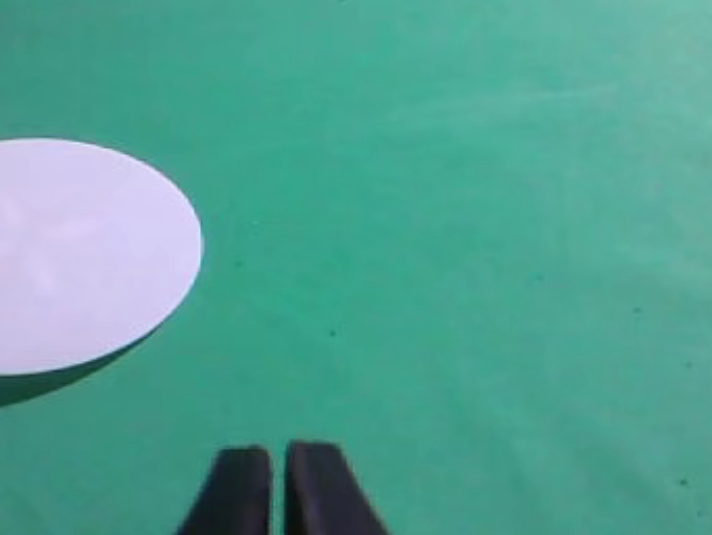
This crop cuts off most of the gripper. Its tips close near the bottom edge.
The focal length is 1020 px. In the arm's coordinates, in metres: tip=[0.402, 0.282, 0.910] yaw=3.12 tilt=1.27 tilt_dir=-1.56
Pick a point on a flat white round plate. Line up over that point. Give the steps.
Flat white round plate: pixel (17, 251)
Where the gripper would land: below the image
Error right in the image ≈ -0.095 m
Error up in the image ≈ 0.193 m
Image right, in the arm's axes = (cos(yaw), sin(yaw)) = (cos(3.12), sin(3.12)) = (-1.000, 0.022)
Image up, in the arm's axes = (-sin(yaw), cos(yaw)) = (-0.022, -1.000)
Move = error right * image right + error up * image up = -0.095 * (-1.000, 0.022) + 0.193 * (-0.022, -1.000) = (0.091, -0.195) m
Target = tip + move = (0.402, 0.282) + (0.091, -0.195) = (0.493, 0.087) m
Distance to move = sqrt(0.091^2 + (-0.195)^2) = 0.215 m
Already lined up (within 0.02 m)? 0.215 >= 0.02, so no
